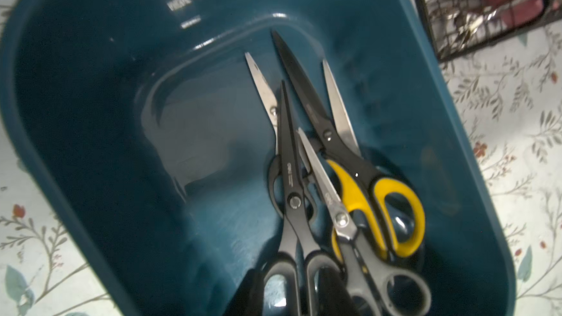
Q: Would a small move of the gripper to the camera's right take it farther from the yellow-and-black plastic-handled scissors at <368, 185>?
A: No.
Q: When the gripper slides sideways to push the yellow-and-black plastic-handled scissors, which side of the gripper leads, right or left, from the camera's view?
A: Right.
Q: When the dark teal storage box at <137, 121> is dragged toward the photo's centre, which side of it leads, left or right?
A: Right.
